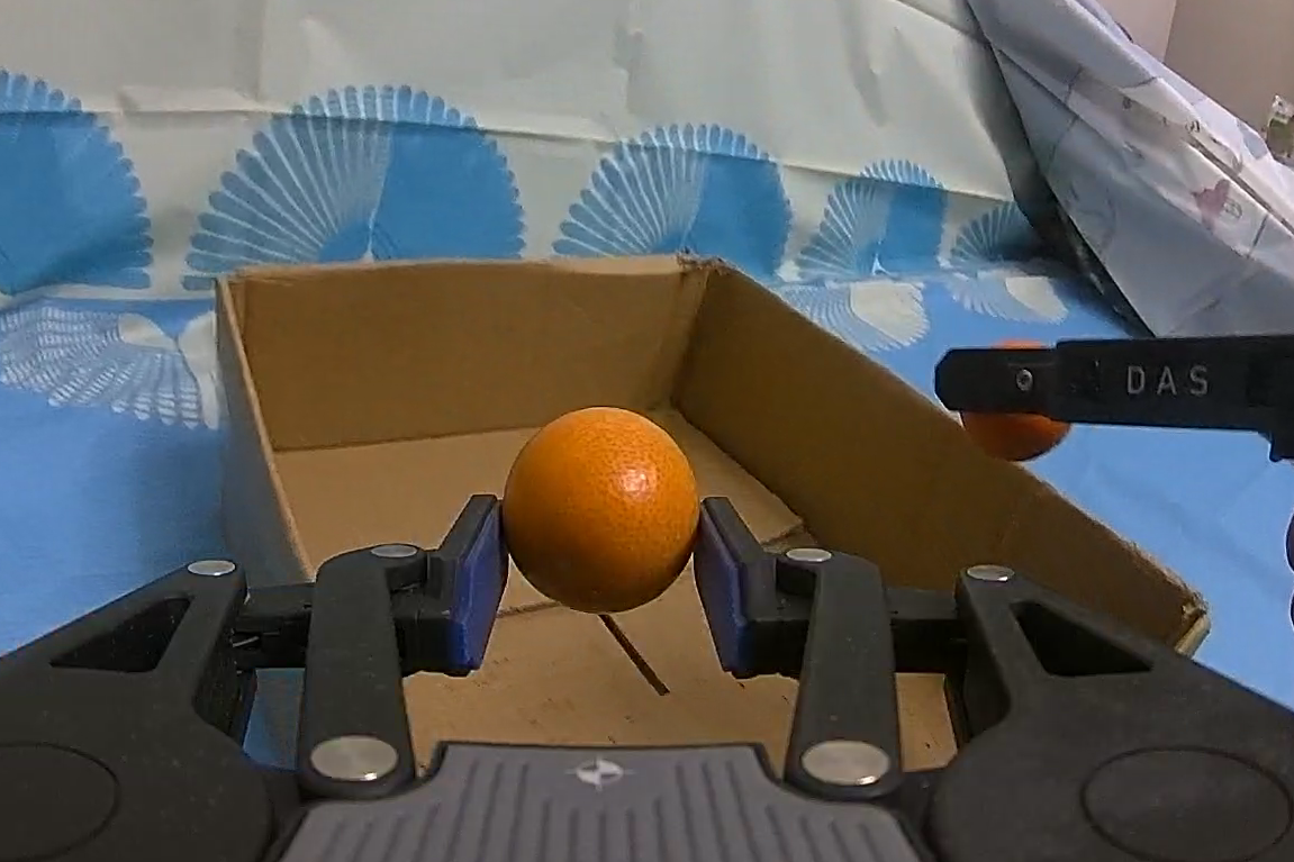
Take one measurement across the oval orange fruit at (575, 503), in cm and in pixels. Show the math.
Actual size ≈ 3.3 cm
Edges: (504, 488), (694, 530)
Apparent size = √((694 - 504)² + (530 - 488)²) = 195 px
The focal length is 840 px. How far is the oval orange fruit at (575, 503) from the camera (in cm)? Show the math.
Distance = focal length · actual size / apparent size = 840 · 3.3 / 195 = 14.2 cm
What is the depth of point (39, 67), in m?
0.447
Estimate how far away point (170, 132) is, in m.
0.510
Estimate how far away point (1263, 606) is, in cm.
43.3
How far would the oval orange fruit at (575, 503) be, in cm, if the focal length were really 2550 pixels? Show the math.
Distance = focal length · actual size / apparent size = 2550 · 3.3 / 195 = 43.2 cm
